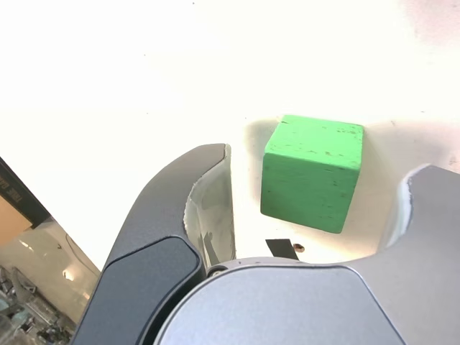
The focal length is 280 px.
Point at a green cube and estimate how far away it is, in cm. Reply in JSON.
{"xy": [313, 172], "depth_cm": 11.9}
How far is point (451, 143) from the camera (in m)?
0.128
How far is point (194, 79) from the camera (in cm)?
16.2
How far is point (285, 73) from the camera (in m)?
0.140
